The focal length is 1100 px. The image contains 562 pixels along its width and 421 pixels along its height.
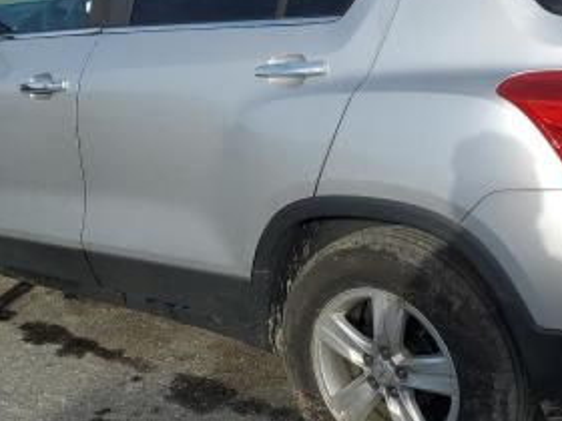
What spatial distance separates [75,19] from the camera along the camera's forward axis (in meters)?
3.77

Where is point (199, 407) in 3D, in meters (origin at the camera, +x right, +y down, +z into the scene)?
(-0.27, 0.65, 3.72)

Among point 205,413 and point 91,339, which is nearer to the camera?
point 205,413

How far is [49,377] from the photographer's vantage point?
13.2 ft

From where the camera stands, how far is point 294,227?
10.2 ft

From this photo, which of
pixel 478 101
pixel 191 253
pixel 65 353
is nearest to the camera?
pixel 478 101

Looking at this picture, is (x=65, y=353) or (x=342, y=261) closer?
(x=342, y=261)

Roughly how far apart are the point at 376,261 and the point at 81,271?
51.6 inches

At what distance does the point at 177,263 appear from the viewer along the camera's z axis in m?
3.46

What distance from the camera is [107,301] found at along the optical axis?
3858mm

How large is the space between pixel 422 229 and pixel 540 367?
1.47ft

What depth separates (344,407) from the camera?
317 cm

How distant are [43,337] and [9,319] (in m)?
0.29

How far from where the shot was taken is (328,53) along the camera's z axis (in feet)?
9.77

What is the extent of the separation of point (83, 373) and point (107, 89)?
1.13 metres

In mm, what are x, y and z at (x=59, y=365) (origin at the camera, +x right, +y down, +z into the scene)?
(-815, 569, 4137)

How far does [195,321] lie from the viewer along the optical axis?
357 centimetres

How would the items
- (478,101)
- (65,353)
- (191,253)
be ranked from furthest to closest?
1. (65,353)
2. (191,253)
3. (478,101)

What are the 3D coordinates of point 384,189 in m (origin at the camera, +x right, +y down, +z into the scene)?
(0.27, -0.05, 2.84)

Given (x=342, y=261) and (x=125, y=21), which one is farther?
(x=125, y=21)

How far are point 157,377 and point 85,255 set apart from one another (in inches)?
21.3

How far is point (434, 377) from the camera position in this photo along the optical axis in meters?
2.96

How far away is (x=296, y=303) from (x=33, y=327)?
1.73 meters
